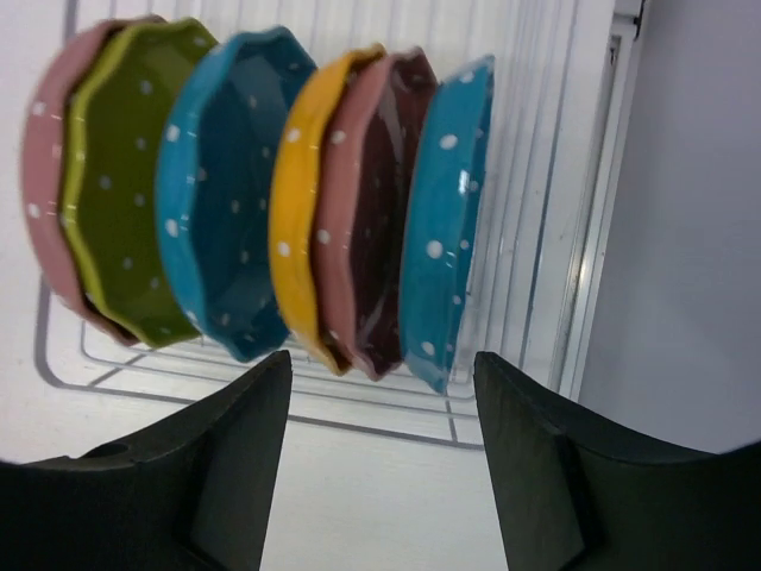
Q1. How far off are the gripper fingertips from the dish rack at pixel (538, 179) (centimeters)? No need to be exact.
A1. 29

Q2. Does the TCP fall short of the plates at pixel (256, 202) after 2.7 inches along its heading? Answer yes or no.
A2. Yes.

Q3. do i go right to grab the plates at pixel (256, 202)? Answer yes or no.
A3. No.

